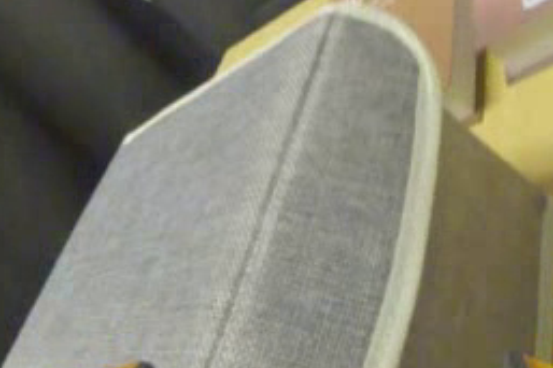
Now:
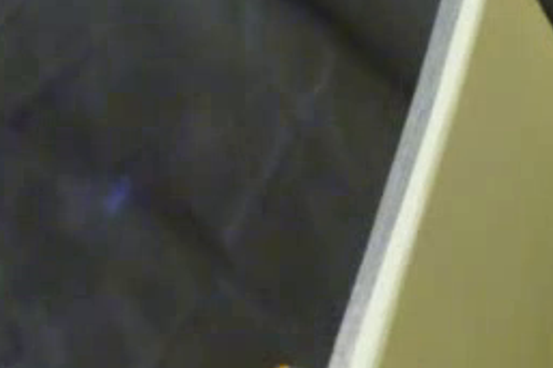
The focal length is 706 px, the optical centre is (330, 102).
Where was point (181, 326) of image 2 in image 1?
out of view
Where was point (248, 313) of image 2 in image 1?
out of view
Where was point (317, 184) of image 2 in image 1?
out of view
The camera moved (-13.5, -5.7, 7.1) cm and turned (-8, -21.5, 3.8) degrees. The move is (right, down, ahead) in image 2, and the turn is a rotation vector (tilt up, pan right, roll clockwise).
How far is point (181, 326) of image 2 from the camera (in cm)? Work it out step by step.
Same point in image 1: out of view, so can't triangulate
Depth by eye ≈ 79.4 cm
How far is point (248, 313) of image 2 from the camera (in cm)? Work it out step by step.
Same point in image 1: out of view, so can't triangulate
Depth by eye ≈ 82.6 cm
